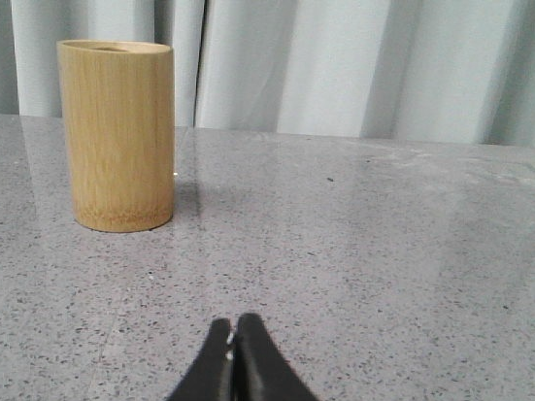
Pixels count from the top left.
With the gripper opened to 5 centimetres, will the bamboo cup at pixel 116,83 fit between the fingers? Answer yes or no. No.
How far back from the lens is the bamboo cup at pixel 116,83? That's 30.7 centimetres.
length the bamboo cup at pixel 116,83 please It measures roughly 14.7 centimetres.
